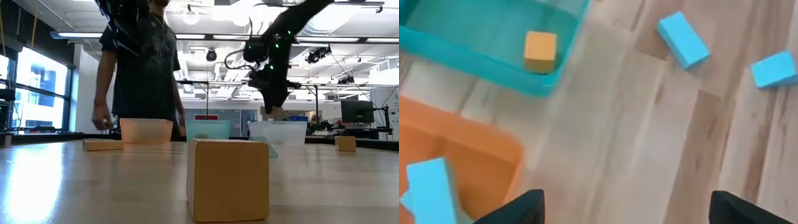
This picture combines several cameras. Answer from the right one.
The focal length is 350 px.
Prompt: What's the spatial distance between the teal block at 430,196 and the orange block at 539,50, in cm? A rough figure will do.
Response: It comes to 16 centimetres.

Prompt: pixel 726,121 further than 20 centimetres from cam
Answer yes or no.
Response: yes

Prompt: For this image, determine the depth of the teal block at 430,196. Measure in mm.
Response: 271 millimetres.

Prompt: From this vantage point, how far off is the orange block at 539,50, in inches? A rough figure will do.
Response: About 14 inches from the camera.

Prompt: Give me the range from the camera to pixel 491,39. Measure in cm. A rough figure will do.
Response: Roughly 38 centimetres.

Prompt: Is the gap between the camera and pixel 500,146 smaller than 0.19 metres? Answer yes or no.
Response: no

